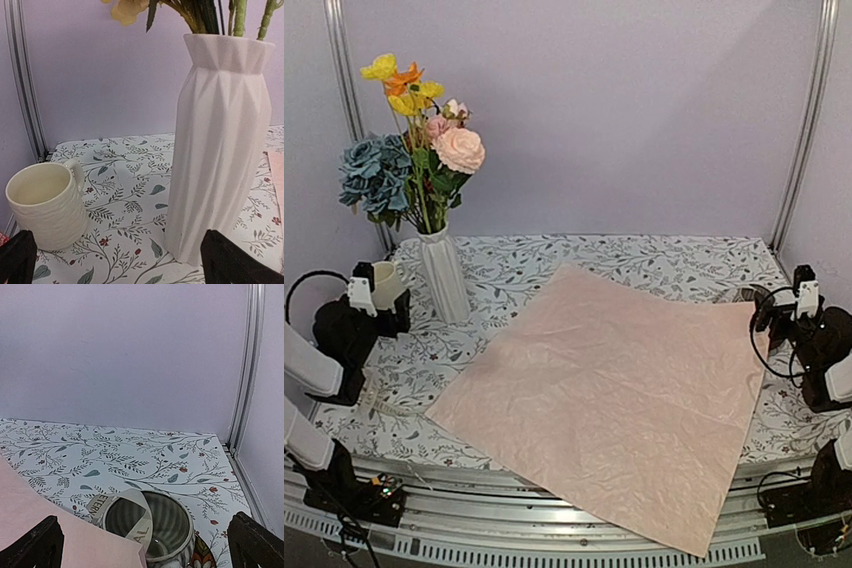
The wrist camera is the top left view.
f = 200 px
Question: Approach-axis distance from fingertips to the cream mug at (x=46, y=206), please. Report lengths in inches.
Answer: About 3.7in along the axis.

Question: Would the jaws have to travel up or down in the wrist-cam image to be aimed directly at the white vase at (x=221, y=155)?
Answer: Move the hand up.

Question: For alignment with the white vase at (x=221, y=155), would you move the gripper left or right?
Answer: Right, judging by the image.

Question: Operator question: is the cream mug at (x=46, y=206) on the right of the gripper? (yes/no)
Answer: no

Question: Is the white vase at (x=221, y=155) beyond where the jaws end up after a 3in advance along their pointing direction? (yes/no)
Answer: no

